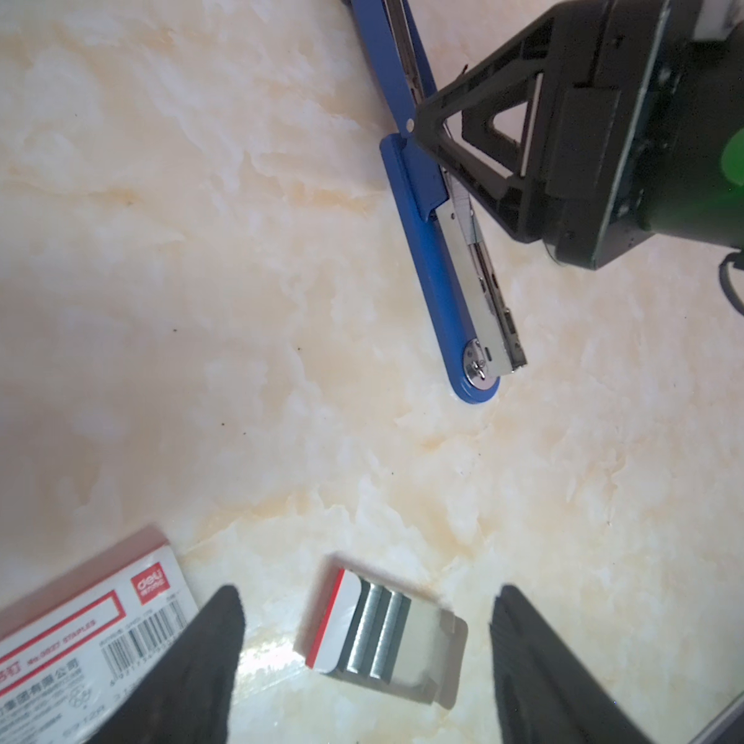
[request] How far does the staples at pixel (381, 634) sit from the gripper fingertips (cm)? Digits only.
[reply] 12.0
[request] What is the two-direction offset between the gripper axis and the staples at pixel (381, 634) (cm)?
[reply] 0.9 to the right, then 10.3 down
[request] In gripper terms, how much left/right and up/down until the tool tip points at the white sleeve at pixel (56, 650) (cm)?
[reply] 9.7 to the left, then 4.6 down
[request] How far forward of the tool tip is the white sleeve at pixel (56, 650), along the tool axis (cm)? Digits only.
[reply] 2.1
